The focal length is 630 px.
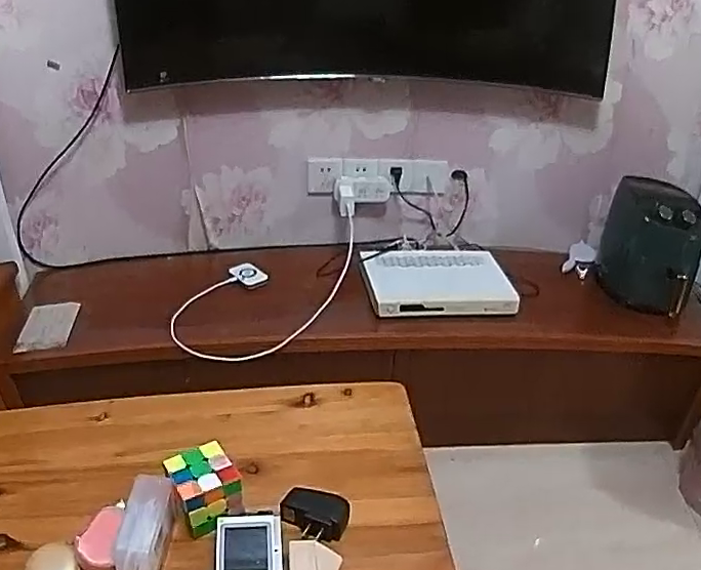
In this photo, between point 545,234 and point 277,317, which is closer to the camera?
point 277,317

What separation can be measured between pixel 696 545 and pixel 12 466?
1.428m

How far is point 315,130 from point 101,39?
51.6cm

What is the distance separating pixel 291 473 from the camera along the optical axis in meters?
0.574

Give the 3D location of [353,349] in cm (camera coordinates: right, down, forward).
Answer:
(0.5, 12.8, 126.6)

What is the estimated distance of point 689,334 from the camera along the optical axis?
1382mm

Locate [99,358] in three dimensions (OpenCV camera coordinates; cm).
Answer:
(-50.1, 12.9, 120.2)

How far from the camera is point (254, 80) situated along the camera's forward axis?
4.287 ft

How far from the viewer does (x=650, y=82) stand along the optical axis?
1.419m

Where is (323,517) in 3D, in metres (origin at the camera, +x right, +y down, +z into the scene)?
(-0.022, 0.193, 0.504)

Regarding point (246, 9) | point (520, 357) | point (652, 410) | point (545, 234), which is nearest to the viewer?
point (246, 9)

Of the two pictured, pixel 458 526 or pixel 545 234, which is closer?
pixel 458 526

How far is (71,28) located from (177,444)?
3.466 feet

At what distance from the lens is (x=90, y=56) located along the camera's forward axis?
1.262 meters

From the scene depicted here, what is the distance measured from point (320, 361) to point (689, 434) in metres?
1.006

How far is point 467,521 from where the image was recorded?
1296 mm

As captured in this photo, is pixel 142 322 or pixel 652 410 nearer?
pixel 142 322

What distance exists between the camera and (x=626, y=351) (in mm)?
1335

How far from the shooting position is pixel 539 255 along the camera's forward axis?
1.616 metres

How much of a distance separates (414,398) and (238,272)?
48.6cm

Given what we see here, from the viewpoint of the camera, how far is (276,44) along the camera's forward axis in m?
1.259

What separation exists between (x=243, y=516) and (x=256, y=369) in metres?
0.775

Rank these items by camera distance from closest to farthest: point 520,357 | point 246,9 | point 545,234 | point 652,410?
point 246,9, point 520,357, point 652,410, point 545,234
